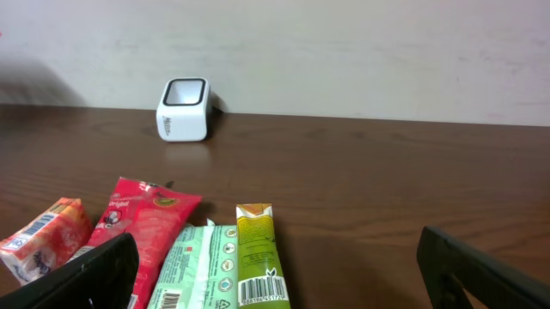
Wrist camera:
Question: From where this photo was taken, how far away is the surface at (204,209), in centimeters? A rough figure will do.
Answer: 36 centimeters

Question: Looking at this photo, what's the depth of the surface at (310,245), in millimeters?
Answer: 306 millimeters

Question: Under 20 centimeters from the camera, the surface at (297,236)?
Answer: no

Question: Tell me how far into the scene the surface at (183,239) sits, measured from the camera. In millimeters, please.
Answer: 283 millimeters

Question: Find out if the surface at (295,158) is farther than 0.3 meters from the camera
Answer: yes

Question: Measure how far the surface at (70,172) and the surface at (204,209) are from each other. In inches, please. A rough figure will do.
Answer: 10 inches

